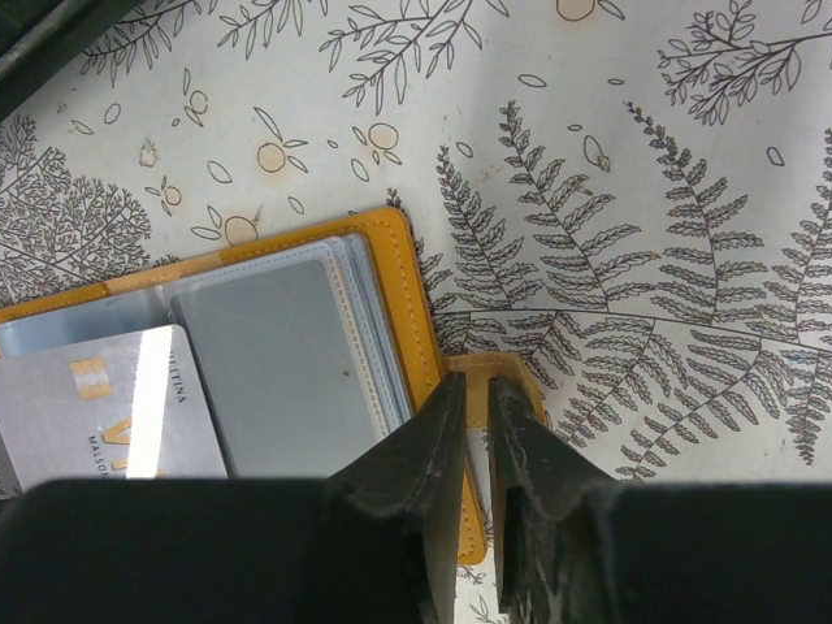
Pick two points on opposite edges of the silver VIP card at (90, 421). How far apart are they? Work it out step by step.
Actual size ≈ 5.5 cm
Opposite edges: (3, 439), (205, 399)
Size in pixels = √((205 − 3)² + (439 − 399)²) = 206 px
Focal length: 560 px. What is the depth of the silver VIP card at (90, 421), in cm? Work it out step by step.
Depth = focal length × actual size ÷ size in pixels = 560 × 5.5 ÷ 206 = 15.0 cm
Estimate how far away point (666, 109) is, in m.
0.128
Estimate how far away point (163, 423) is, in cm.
16.2
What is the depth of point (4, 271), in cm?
18.8
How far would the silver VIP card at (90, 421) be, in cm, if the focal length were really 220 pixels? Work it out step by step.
Depth = focal length × actual size ÷ size in pixels = 220 × 5.5 ÷ 206 = 5.9 cm
